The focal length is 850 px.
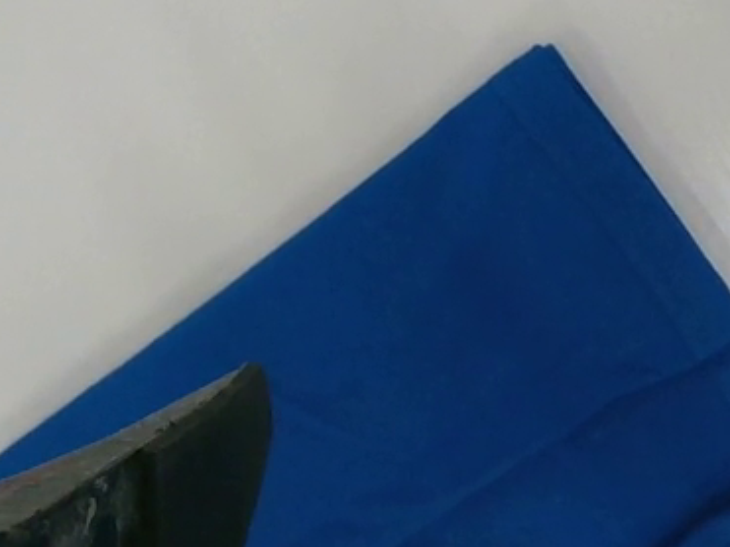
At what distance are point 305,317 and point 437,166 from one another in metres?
0.062

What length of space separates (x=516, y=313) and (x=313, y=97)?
0.092 m

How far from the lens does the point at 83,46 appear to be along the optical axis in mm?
300

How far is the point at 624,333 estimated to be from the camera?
23.6 centimetres

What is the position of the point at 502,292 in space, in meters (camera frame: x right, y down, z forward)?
(0.041, 0.006, 0.249)

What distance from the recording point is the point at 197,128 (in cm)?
28.5

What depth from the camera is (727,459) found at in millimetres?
226

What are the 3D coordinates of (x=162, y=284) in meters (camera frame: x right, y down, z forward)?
(-0.062, 0.003, 0.290)

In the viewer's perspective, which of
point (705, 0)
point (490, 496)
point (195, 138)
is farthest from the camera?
point (195, 138)

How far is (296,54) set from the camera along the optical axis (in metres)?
0.273

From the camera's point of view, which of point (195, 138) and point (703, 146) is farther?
point (195, 138)

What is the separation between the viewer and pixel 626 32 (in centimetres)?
23.6

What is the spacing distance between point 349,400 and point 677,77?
13.8 centimetres

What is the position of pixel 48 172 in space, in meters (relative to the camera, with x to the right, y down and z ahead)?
(-0.101, -0.033, 0.305)

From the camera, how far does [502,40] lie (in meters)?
0.249

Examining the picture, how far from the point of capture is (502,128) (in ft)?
0.815

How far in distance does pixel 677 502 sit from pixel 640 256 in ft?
0.235

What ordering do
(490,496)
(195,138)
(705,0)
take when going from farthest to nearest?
1. (195,138)
2. (490,496)
3. (705,0)

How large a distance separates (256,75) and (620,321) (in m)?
0.136

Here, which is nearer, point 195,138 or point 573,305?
point 573,305

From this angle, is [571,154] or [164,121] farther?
[164,121]

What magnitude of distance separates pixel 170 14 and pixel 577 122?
13.7 centimetres

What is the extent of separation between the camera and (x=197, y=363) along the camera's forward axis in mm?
285
